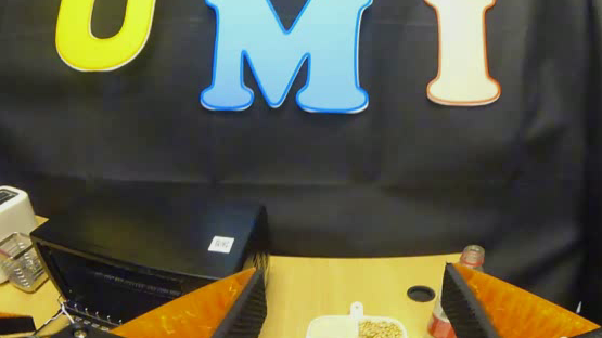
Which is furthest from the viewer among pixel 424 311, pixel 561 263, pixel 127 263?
pixel 561 263

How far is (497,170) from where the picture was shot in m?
0.666

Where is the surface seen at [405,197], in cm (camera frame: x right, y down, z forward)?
(21.1, 7.0, 68.7)

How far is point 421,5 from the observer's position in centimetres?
60.6

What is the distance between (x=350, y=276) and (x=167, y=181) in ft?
1.412

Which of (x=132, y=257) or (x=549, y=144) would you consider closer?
(x=132, y=257)

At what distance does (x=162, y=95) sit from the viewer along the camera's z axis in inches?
26.01

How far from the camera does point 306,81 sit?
653mm

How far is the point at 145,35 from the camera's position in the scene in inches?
24.67

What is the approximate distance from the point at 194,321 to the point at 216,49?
0.634m

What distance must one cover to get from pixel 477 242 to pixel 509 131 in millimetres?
293

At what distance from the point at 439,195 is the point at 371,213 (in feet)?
0.494

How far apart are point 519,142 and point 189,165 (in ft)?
2.327

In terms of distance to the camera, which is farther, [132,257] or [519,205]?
[519,205]

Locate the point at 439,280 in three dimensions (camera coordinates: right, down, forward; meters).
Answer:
(0.253, 0.247, 0.592)

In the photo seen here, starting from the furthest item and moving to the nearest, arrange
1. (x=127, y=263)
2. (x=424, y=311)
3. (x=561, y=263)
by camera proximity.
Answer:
(x=561, y=263), (x=424, y=311), (x=127, y=263)

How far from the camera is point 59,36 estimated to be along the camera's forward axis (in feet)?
2.061

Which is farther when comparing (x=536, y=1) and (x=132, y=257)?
(x=536, y=1)

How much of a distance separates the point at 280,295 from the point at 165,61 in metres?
0.556

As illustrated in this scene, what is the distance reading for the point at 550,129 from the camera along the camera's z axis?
62.5 centimetres

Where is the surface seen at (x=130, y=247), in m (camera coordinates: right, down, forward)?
(-0.233, 0.126, 0.424)

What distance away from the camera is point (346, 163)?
67.9cm

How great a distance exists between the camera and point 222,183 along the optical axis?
700 millimetres
